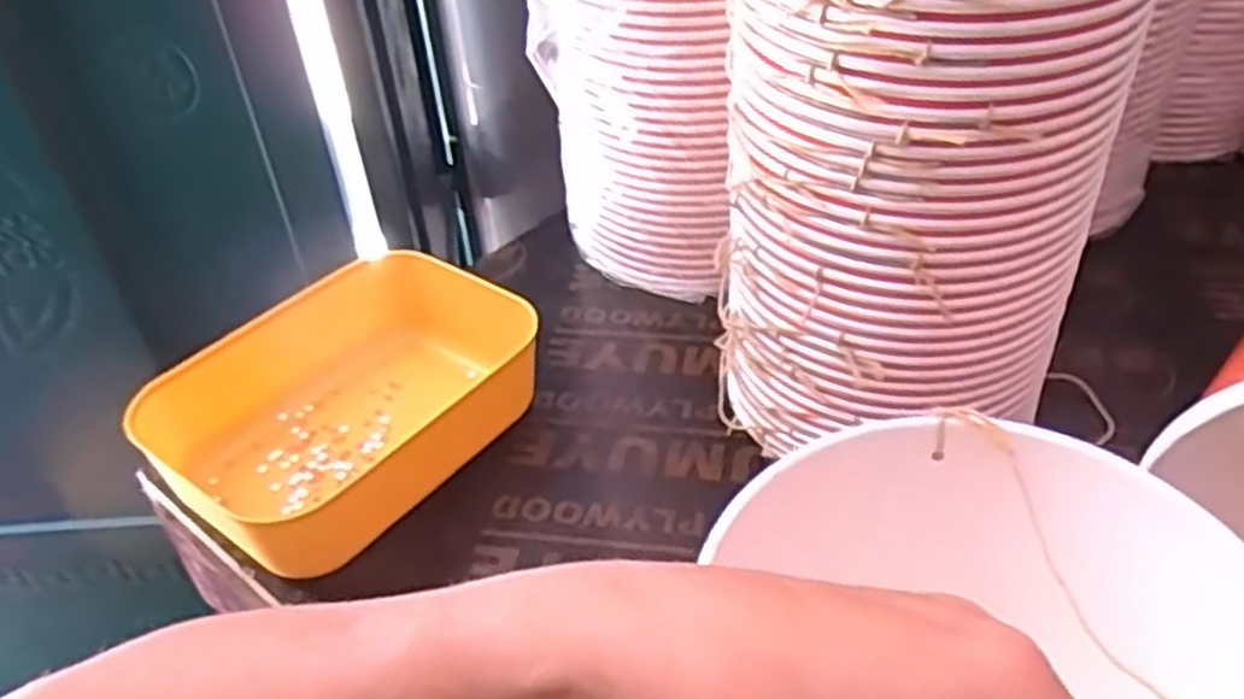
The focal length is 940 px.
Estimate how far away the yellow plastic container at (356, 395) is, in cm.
49.9
